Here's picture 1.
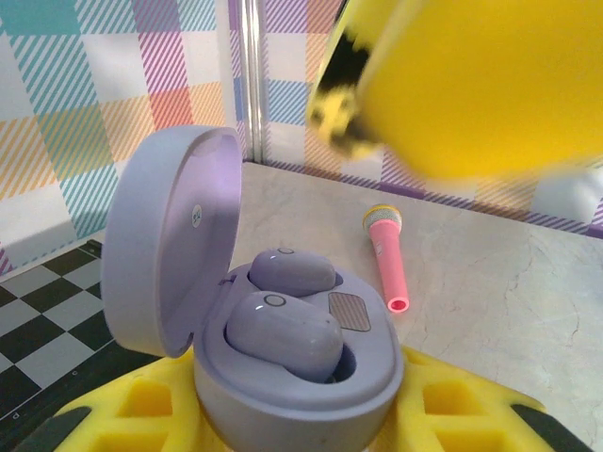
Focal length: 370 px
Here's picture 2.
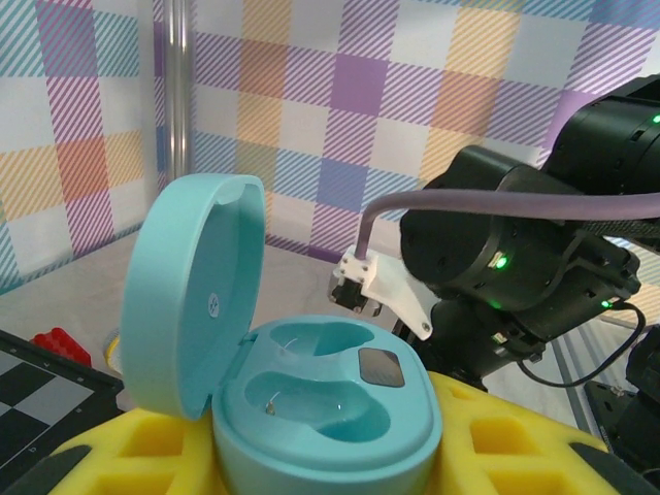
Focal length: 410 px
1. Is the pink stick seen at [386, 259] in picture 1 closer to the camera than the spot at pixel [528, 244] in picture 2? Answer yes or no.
No.
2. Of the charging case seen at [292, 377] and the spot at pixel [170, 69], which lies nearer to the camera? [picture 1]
The charging case seen at [292, 377].
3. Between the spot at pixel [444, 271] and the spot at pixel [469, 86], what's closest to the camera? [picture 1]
The spot at pixel [469, 86].
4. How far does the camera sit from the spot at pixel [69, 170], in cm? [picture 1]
50.7 cm.
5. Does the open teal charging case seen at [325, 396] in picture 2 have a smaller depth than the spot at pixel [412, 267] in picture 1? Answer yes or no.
Yes.
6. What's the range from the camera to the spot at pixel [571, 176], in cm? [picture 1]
57.4 cm.
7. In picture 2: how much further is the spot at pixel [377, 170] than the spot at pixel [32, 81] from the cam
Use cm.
21.0 cm.
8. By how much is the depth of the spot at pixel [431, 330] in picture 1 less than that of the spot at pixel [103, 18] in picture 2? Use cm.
22.7 cm.
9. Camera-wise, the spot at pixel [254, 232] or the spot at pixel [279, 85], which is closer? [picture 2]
The spot at pixel [254, 232].
